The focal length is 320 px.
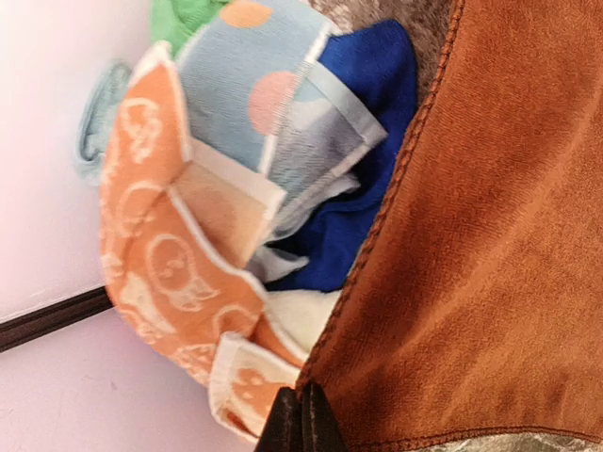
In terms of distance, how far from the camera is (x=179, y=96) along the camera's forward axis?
0.19 metres

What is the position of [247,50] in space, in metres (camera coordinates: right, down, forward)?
(-0.032, -0.124, 0.203)

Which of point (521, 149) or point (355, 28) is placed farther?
point (355, 28)

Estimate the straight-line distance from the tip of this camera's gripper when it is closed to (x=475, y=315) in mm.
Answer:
81

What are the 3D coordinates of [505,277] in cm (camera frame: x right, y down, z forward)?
(9.2, 2.2, 11.9)

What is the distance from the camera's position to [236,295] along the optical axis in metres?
0.23

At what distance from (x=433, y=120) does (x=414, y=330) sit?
79 millimetres

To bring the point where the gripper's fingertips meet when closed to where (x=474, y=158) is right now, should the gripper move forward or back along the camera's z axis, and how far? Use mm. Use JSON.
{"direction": "forward", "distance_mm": 18}

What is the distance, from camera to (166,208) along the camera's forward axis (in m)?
0.21

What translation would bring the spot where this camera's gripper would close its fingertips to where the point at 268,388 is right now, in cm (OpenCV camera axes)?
(-2.2, 7.1, 13.7)

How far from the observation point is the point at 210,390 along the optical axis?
0.825 feet

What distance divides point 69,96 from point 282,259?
0.33 m

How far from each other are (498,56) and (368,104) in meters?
0.10

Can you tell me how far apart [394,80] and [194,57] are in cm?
14.5

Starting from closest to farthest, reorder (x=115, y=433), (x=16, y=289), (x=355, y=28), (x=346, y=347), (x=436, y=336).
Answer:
(x=346, y=347) → (x=436, y=336) → (x=355, y=28) → (x=115, y=433) → (x=16, y=289)

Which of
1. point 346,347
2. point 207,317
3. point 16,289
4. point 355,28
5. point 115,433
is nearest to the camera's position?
point 346,347

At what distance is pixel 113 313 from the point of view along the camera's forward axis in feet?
1.57

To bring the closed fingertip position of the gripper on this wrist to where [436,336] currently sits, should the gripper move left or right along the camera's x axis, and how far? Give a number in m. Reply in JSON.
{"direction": "right", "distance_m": 0.055}

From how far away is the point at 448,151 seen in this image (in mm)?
109

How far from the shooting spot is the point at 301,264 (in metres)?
0.24

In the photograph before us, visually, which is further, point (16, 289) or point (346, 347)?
point (16, 289)

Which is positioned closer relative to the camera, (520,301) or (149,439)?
(520,301)

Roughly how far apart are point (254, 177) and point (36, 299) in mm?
429

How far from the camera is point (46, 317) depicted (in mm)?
383

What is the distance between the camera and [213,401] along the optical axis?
256mm

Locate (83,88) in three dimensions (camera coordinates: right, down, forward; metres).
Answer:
(-0.257, -0.170, 0.313)

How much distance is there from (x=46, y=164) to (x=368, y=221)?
0.38m
